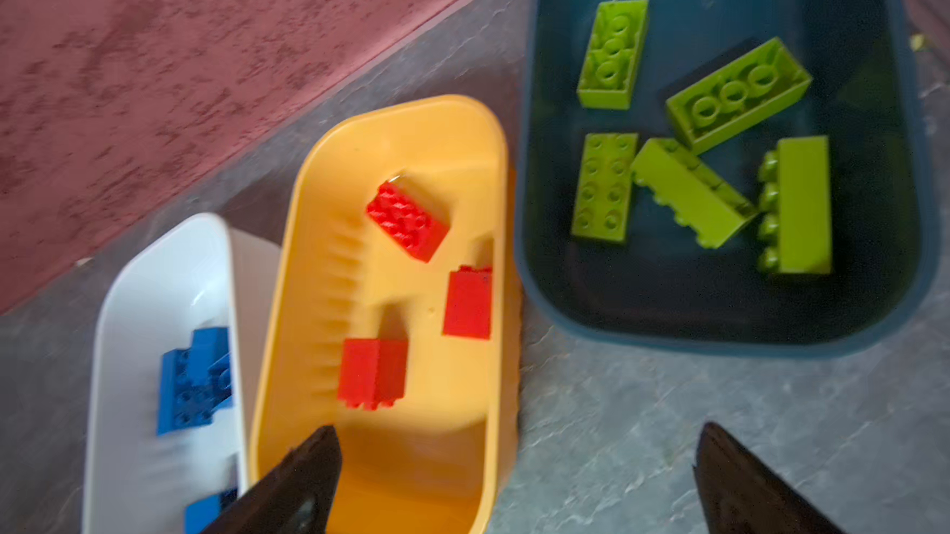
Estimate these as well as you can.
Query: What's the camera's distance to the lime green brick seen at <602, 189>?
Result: 22.3 centimetres
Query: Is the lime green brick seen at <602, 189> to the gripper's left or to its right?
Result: right
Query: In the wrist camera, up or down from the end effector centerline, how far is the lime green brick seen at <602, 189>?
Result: up by 1.4 centimetres
